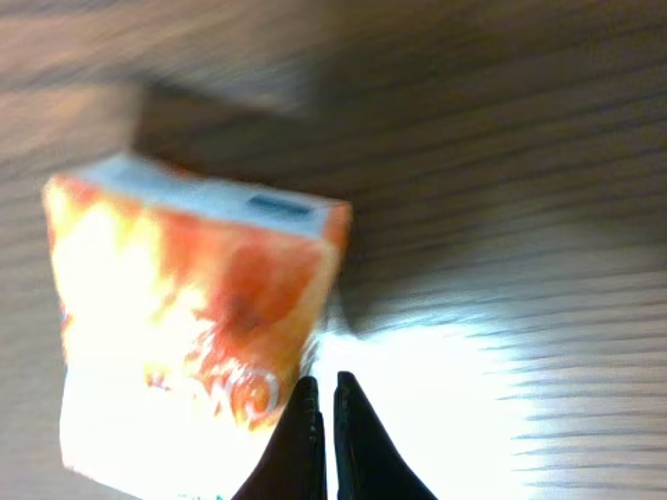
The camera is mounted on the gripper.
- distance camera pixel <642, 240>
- 0.091 meters.
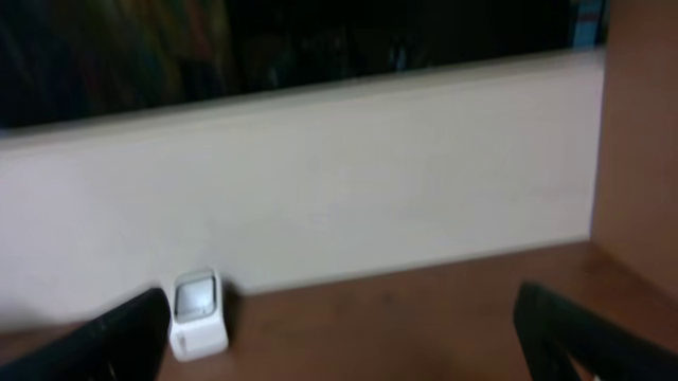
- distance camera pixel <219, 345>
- 0.577 meters.
